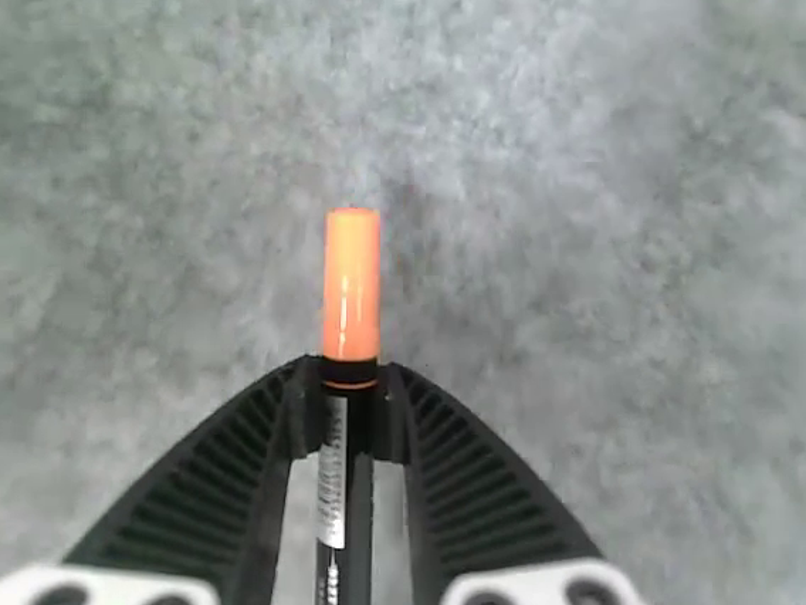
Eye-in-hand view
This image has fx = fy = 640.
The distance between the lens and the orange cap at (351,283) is 0.11 metres.
